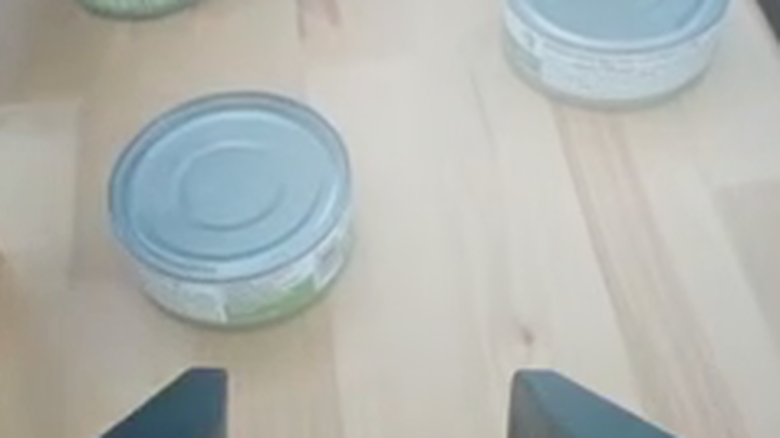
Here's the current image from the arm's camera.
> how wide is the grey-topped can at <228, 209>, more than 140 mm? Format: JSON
{"value": false}
